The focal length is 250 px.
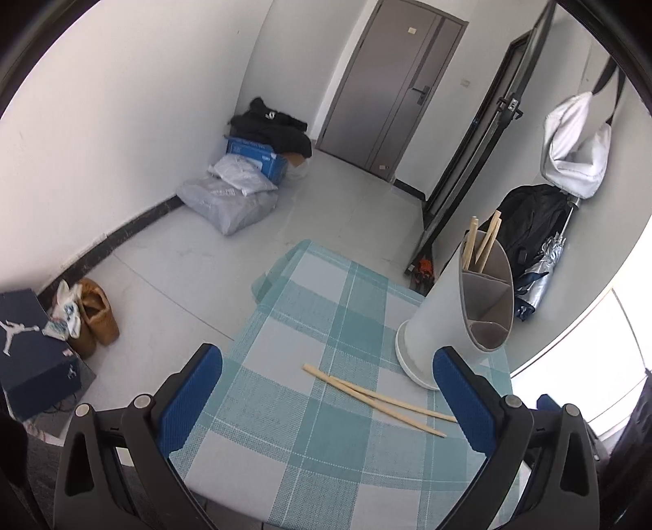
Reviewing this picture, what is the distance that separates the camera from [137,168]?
0.672m

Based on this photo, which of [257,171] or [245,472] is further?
[257,171]

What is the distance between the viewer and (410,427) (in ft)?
0.792

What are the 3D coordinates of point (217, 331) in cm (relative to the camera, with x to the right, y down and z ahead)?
(-32.5, 15.9, 69.9)

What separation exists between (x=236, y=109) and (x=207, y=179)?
432 millimetres

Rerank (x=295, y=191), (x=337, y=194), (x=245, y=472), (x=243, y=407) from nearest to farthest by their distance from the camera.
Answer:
(x=245, y=472)
(x=243, y=407)
(x=295, y=191)
(x=337, y=194)

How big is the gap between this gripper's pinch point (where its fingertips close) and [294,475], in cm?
14.6

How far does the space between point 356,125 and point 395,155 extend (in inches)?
19.45

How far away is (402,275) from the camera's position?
1.259m

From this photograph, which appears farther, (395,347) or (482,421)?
(395,347)

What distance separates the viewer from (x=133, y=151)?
60.4 cm

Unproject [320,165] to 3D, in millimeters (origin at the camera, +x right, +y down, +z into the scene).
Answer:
(-41, -986, 2050)

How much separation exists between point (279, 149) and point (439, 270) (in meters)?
1.015

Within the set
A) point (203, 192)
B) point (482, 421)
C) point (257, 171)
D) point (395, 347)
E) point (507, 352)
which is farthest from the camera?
point (257, 171)

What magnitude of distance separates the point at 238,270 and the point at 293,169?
0.987m

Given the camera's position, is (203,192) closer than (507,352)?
No

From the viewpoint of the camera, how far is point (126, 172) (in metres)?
0.627

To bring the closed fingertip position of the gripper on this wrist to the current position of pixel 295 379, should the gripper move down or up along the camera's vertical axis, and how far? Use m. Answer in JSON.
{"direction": "down", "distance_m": 0.069}

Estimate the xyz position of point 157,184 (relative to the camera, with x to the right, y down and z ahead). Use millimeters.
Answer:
(-696, -391, 818)

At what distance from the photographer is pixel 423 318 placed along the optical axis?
0.905ft

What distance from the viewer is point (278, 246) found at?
107.5 cm

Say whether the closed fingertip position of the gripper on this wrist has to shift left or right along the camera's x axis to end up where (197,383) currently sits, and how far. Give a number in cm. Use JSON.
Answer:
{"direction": "left", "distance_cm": 4.8}

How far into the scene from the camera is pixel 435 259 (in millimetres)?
1311

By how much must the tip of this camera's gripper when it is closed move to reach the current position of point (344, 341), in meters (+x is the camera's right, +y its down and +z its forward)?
(0.024, 0.043, 0.173)

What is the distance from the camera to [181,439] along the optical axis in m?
0.061

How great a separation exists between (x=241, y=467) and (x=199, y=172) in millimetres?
1235

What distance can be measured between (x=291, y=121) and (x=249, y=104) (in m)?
0.270
